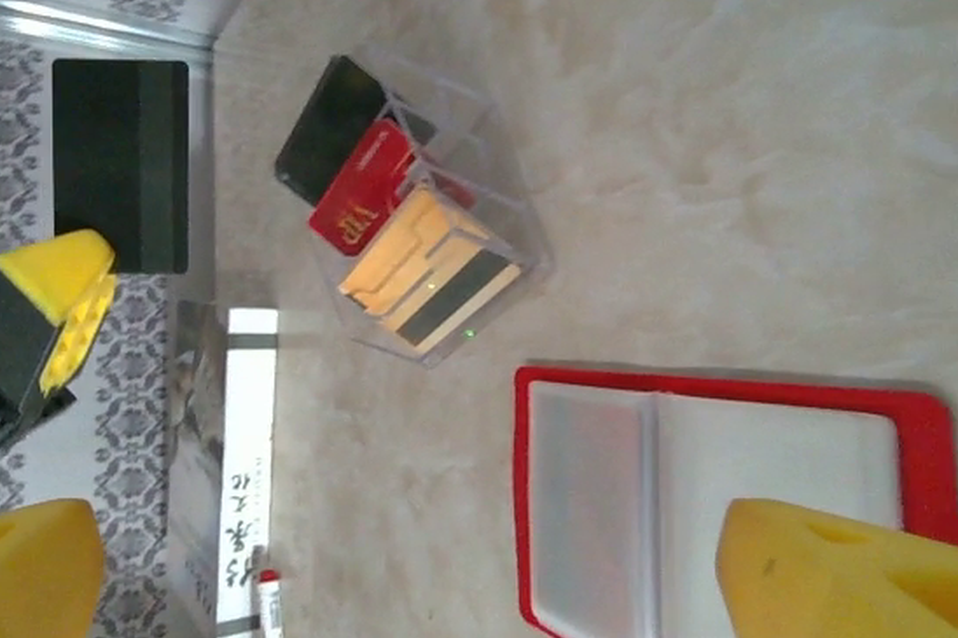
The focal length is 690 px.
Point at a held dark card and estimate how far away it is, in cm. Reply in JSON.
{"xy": [119, 166], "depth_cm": 27.3}
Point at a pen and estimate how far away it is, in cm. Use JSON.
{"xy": [268, 617], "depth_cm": 51.4}
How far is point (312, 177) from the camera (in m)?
0.355
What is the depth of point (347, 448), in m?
0.443
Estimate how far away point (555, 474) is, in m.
0.270
